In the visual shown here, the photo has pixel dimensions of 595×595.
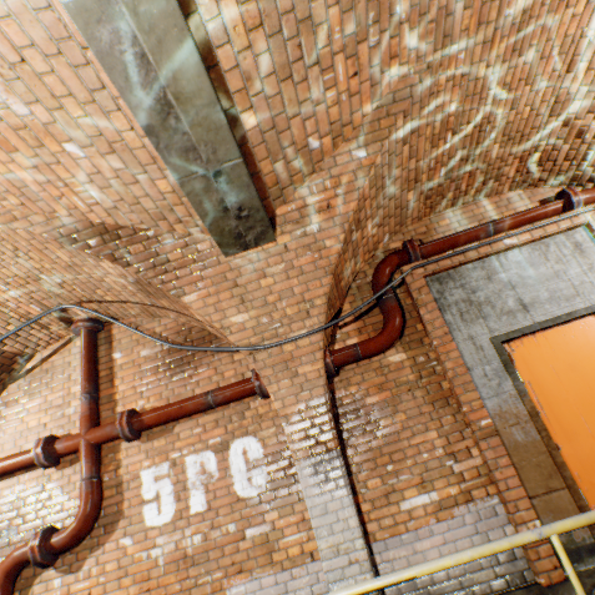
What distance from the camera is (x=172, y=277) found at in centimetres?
429

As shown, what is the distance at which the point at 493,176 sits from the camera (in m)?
4.90

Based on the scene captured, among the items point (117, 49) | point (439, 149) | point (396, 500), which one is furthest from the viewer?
point (439, 149)

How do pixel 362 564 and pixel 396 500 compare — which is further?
pixel 396 500

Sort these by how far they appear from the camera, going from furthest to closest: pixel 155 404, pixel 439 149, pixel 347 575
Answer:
pixel 155 404, pixel 439 149, pixel 347 575

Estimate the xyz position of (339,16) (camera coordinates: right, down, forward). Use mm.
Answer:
(313, -1961, 2997)

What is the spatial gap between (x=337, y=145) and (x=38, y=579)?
5328 millimetres

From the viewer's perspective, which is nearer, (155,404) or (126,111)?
(126,111)

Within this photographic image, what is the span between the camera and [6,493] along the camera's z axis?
4.62m

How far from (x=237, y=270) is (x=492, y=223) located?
10.1 feet

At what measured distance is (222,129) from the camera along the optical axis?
308cm

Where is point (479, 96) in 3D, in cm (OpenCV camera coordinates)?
(177, -192, 394)

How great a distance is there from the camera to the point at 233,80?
2995 millimetres

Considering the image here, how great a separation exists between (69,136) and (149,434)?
312 centimetres

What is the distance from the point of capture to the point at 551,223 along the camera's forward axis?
4.64 m

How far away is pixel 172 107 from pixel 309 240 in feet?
5.91

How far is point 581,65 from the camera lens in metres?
3.80

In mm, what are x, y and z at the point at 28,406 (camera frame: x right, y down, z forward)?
(-3375, 1392, 5146)

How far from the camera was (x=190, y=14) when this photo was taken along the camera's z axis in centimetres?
260

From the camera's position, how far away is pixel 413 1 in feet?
10.2

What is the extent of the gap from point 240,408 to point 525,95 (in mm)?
4416

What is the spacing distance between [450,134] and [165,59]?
2897 mm

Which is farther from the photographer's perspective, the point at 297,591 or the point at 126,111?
the point at 297,591
